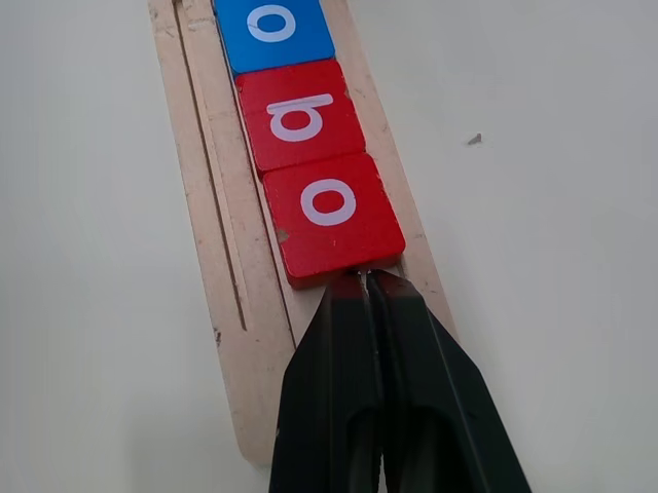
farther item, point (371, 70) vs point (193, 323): Point (371, 70).
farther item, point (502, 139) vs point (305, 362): Point (502, 139).
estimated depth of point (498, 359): 11 centimetres.
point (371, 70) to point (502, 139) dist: 5 centimetres.
